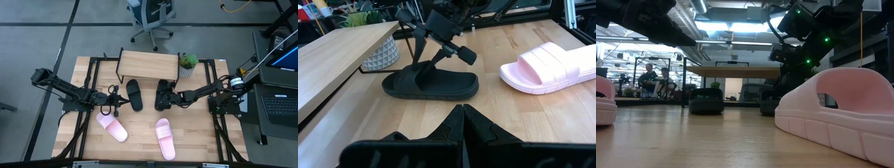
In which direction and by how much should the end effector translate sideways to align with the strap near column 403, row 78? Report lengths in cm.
left by 11.3 centimetres

